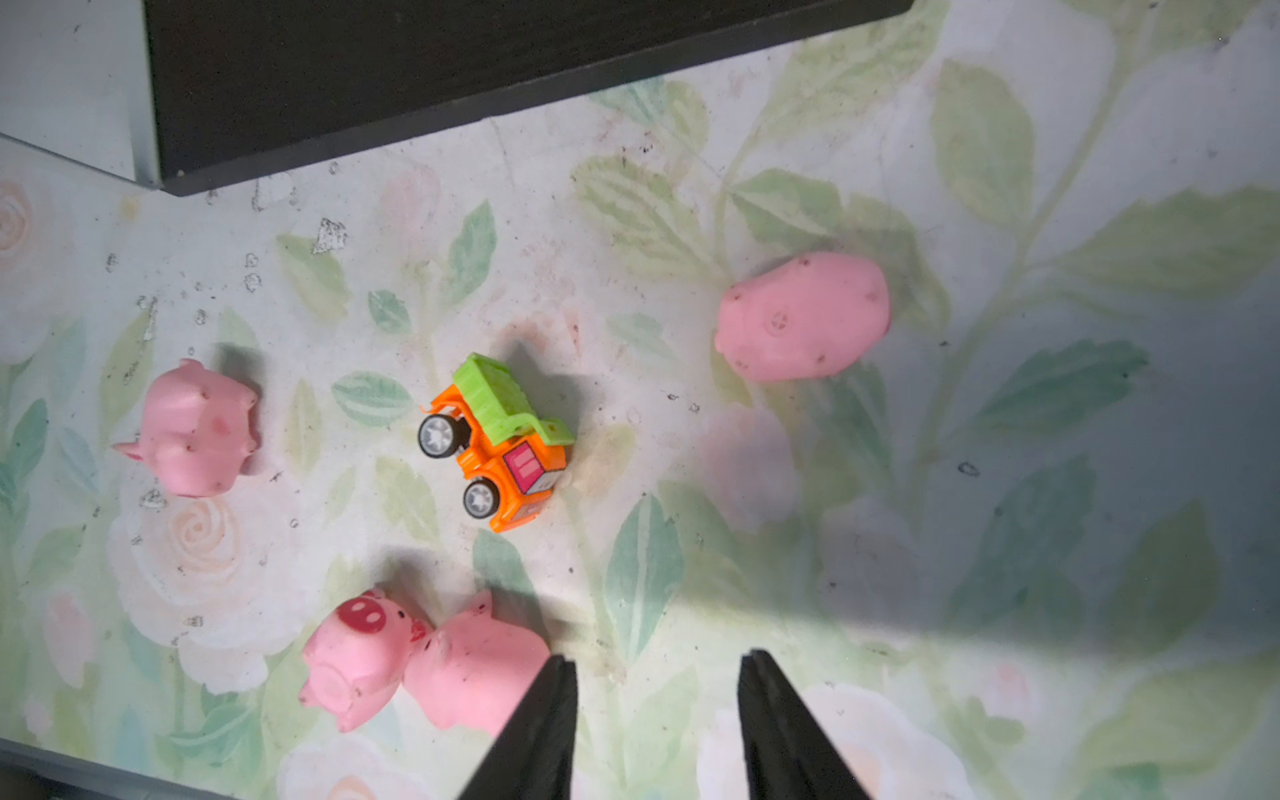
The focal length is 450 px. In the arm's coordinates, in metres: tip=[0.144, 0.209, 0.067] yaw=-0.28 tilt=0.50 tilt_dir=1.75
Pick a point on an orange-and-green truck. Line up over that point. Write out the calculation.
Orange-and-green truck: pixel (498, 443)
Going straight down, the gripper lands at: (687, 569)
Offset right in the picture ≈ -0.055 m
Offset up in the picture ≈ 0.042 m
Picture right, in the arm's axes = (cos(yaw), sin(yaw)) = (cos(-0.28), sin(-0.28)) = (0.961, -0.276)
Picture up, in the arm's axes = (-sin(yaw), cos(yaw)) = (0.276, 0.961)
Move = offset right × picture right + offset up × picture up = -0.055 × (0.961, -0.276) + 0.042 × (0.276, 0.961) = (-0.041, 0.056) m
New position = tip + move = (0.144, 0.209) + (-0.041, 0.056) = (0.103, 0.265) m
Length of the move = √((-0.041)² + 0.056²) = 0.069 m
Lined up before moving (within 0.02 m)? 0.069 ≥ 0.02, so no
